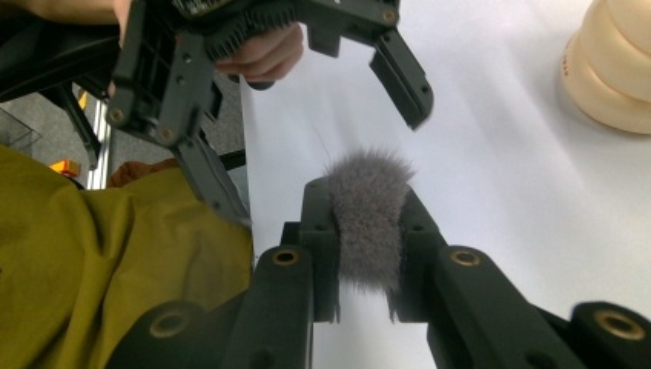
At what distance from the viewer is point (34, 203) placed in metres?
0.320

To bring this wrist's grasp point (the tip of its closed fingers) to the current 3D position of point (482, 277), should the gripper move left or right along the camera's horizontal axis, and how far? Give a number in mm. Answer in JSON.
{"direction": "right", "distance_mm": 22}

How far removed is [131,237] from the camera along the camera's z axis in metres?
0.345

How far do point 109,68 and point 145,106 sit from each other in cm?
28.5

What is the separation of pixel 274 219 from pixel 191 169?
0.469ft

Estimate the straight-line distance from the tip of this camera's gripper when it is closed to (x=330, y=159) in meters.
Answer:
0.173

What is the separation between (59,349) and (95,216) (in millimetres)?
135

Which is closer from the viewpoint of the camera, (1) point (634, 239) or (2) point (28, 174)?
(1) point (634, 239)

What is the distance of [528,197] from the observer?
233mm

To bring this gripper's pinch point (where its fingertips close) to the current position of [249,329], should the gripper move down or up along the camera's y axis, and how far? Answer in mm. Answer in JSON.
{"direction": "down", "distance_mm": 17}

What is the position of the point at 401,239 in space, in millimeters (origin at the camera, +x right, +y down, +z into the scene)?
(18, 13, 79)

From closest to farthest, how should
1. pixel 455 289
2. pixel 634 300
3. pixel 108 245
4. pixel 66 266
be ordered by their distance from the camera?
pixel 455 289, pixel 634 300, pixel 66 266, pixel 108 245

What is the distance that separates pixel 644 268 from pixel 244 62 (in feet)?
0.889

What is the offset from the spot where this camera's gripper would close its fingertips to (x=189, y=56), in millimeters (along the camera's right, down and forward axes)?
(-68, -62, 34)

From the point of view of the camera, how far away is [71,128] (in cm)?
137.7

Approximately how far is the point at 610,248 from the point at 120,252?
0.397 metres

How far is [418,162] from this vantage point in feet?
0.863

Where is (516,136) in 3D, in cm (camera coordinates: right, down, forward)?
(14.6, -3.6, 25.2)

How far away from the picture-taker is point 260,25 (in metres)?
0.159

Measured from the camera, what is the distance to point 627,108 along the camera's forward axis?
21.5cm

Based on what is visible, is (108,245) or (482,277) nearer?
(482,277)

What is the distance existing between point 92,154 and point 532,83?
1456 millimetres

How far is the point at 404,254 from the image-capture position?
7.7 centimetres

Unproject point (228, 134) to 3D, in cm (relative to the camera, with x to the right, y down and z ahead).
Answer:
(-35.1, -17.7, 121.0)

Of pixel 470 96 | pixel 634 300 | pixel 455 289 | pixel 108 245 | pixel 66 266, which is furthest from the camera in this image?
pixel 108 245

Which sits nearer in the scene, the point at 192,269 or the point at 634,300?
the point at 634,300

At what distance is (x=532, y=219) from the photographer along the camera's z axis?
0.747ft
